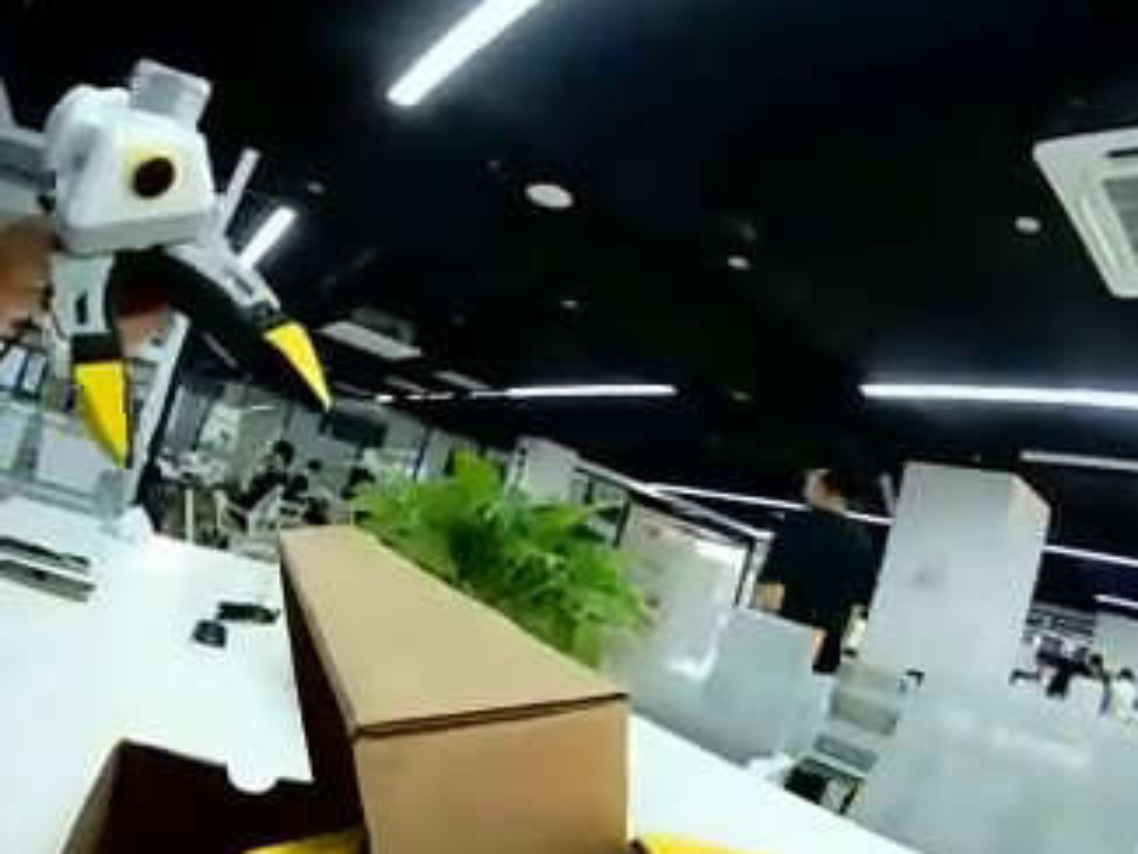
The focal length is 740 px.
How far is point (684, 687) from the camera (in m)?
1.878
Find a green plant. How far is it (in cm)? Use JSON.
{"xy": [533, 558], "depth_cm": 79.1}
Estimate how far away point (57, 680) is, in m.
0.608
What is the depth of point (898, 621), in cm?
515.5
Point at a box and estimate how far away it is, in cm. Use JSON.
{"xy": [456, 740], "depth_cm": 9.8}
